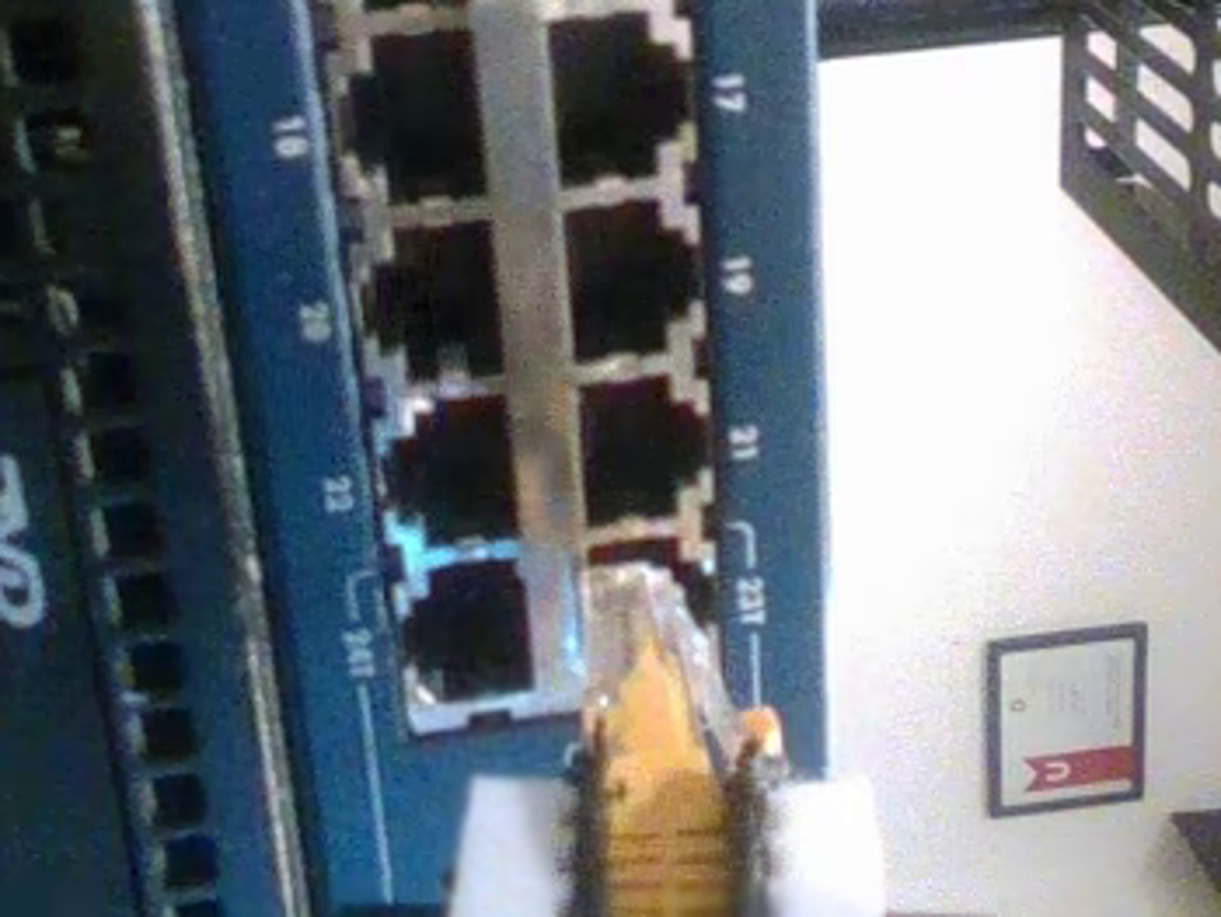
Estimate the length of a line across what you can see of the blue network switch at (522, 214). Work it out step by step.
Actual size ≈ 4.3 cm
Endpoints: (214, 226), (810, 203)
Size in the image = √((810 - 214)² + (226 - 203)²) = 596 px
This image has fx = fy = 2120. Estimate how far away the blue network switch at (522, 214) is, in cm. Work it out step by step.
Depth = focal length · actual size / size in the image = 2120 · 4.3 / 596 = 15.3 cm
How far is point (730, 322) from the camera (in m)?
0.158
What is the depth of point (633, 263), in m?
0.156
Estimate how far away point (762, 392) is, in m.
0.160
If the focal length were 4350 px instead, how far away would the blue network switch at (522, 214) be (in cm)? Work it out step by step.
Depth = focal length · actual size / size in the image = 4350 · 4.3 / 596 = 31.4 cm
